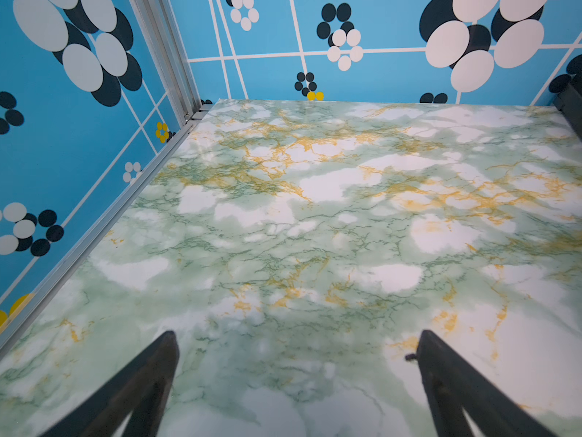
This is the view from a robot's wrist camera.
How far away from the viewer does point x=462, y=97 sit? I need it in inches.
Around 15.3 inches.
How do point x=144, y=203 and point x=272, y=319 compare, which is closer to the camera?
Point x=272, y=319 is in front.
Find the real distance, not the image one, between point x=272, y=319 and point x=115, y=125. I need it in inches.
It comes to 12.8 inches.
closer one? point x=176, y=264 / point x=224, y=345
I'd say point x=224, y=345.
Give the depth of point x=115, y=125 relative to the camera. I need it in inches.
Looks like 12.8 inches.
